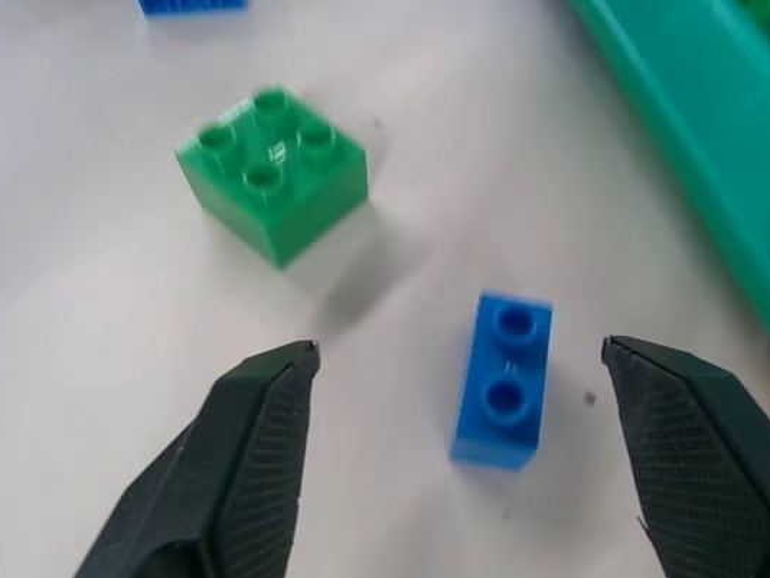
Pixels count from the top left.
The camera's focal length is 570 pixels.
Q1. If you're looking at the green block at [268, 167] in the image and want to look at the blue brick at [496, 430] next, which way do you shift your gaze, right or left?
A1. right

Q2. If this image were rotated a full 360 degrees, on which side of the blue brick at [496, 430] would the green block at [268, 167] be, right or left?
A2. left

